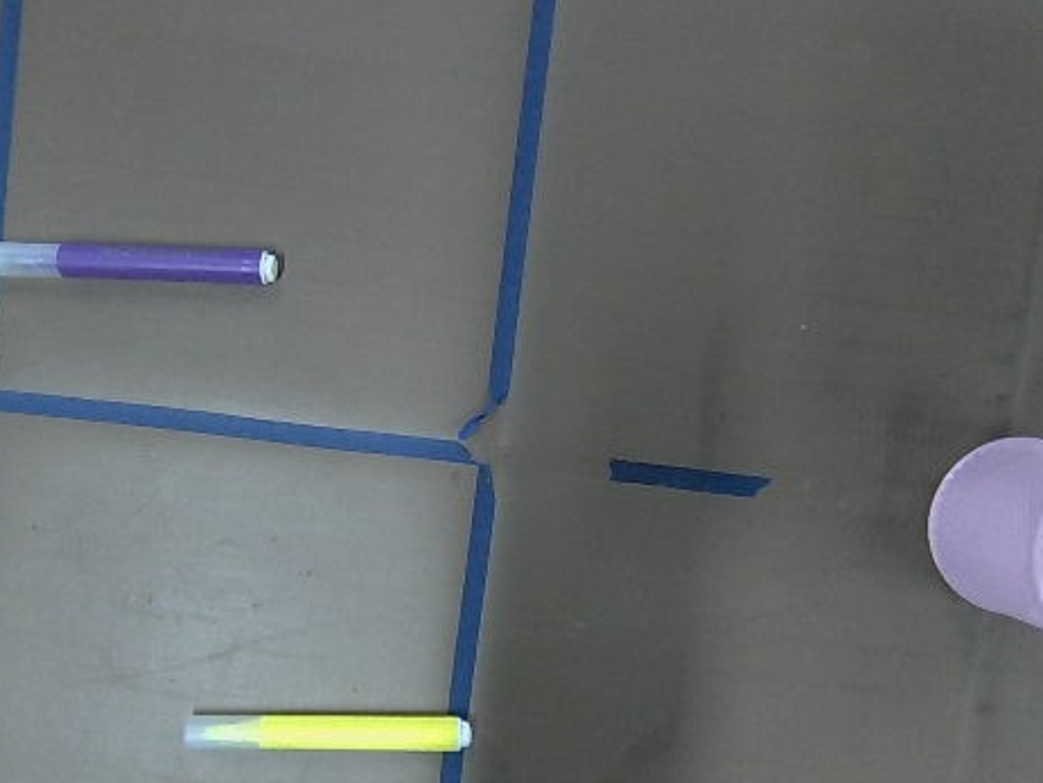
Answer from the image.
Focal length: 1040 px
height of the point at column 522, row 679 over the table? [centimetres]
It's 0.0 centimetres up.

